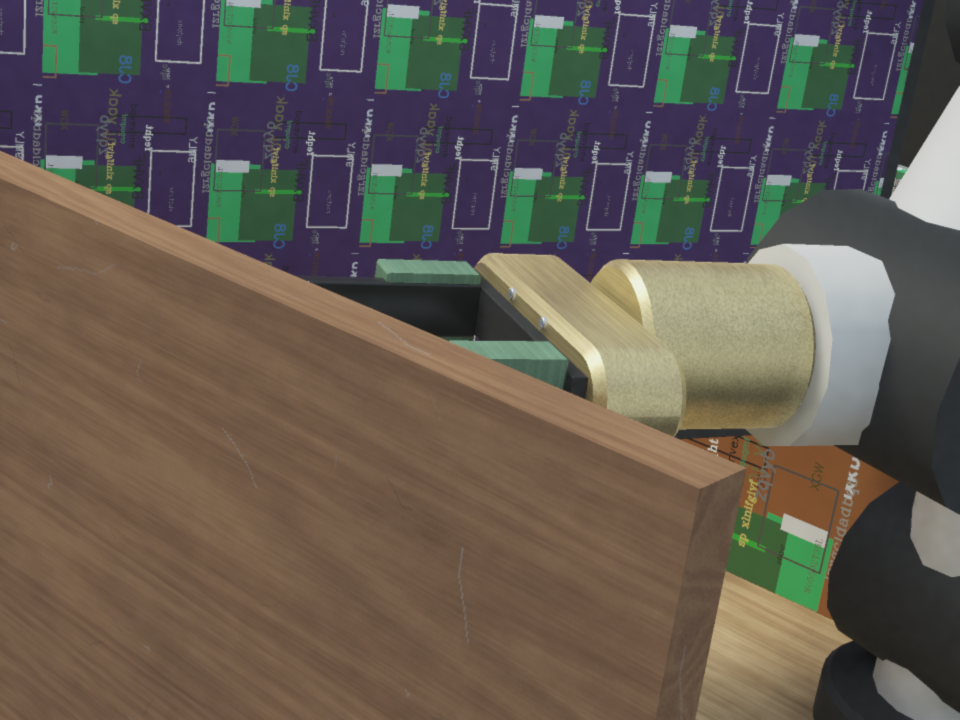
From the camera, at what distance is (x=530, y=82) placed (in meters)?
0.781

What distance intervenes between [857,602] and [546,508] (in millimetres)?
549

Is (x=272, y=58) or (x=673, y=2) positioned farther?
(x=673, y=2)

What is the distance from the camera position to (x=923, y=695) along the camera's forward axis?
0.846 metres

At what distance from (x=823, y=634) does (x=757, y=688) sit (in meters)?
0.098

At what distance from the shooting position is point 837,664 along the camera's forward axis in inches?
35.48

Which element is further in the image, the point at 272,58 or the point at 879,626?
the point at 879,626

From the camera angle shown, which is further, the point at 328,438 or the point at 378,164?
the point at 378,164

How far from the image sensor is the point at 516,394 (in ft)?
1.224

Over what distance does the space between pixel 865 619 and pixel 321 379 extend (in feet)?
1.785

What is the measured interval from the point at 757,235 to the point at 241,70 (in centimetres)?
32.8

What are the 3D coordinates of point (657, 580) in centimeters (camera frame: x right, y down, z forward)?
(4.2, 5.2, 34.5)

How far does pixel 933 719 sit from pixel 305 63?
19.97 inches

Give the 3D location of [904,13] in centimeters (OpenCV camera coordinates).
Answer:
(24.6, -20.1, 85.7)

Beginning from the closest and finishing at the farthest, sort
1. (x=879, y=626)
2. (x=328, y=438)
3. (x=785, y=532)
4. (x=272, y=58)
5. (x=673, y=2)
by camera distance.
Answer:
(x=328, y=438) → (x=272, y=58) → (x=673, y=2) → (x=879, y=626) → (x=785, y=532)

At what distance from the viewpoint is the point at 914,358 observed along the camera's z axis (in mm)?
573

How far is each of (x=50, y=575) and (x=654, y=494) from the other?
273 mm

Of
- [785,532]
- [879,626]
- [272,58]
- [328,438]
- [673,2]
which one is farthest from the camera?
[785,532]

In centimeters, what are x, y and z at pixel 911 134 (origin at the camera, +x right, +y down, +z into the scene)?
(41.7, -21.8, 142.9)

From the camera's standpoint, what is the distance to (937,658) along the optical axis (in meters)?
0.818

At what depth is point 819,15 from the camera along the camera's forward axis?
83.5 centimetres

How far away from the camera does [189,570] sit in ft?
1.544

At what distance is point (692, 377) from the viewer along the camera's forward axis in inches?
22.21
